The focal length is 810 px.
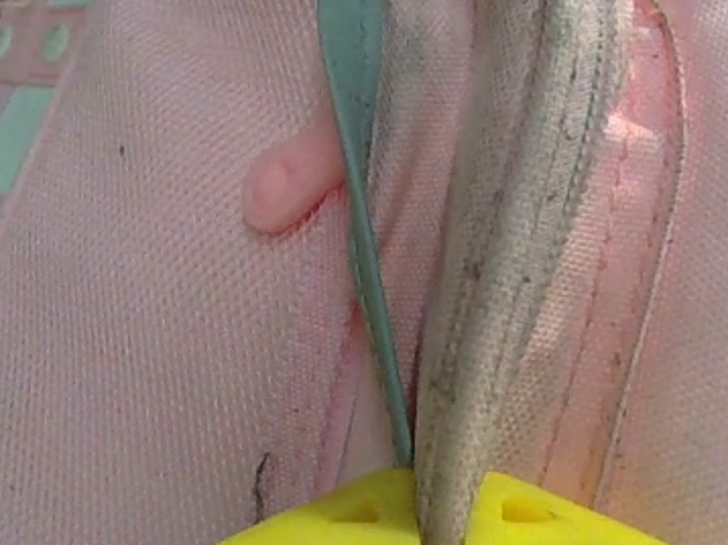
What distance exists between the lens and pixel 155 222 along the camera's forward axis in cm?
14.8

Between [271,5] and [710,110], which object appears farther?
[271,5]

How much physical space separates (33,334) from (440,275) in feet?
0.31

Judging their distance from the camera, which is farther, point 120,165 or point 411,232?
point 120,165

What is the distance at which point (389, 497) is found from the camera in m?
0.09

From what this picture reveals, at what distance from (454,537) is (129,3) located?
13.9 cm

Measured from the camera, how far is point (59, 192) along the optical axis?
0.17 m

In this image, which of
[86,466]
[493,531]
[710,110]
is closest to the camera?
[493,531]

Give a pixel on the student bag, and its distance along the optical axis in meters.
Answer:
[131,202], 0.154 meters

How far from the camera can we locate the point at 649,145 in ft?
0.34

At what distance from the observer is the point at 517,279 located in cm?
8.3

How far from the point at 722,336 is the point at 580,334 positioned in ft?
0.05

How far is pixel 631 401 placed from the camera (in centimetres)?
9.4

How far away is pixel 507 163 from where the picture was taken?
0.285 feet

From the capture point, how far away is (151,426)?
0.14 metres

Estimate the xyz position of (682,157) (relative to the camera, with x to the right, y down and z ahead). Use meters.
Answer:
(0.042, -0.015, 0.103)

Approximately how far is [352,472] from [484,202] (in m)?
0.04

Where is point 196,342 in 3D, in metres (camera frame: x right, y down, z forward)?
(-0.028, 0.011, 0.136)
